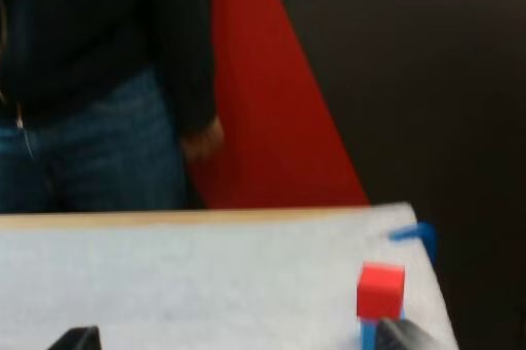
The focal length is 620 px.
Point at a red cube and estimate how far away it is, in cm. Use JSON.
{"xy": [380, 286], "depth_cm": 57.1}
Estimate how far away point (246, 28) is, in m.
0.970
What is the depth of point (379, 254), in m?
0.747
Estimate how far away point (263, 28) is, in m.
0.969
